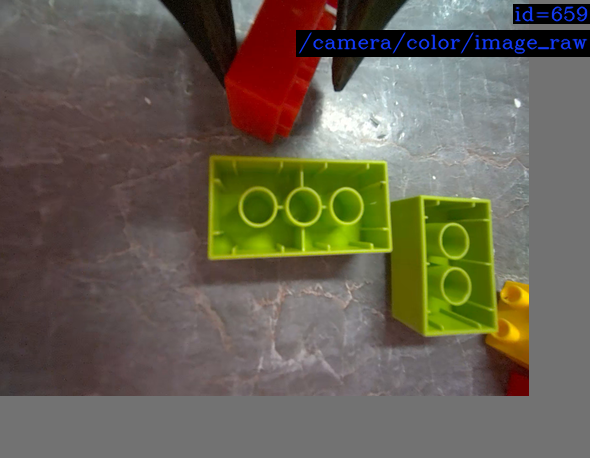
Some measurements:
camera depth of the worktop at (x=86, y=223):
0.094 m
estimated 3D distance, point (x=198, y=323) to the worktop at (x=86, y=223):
0.057 m
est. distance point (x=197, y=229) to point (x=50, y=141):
0.065 m
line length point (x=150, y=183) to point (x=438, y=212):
0.124 m
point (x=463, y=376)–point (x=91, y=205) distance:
0.179 m
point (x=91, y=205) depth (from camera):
0.095 m
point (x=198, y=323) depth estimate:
0.092 m
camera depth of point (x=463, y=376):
0.094 m
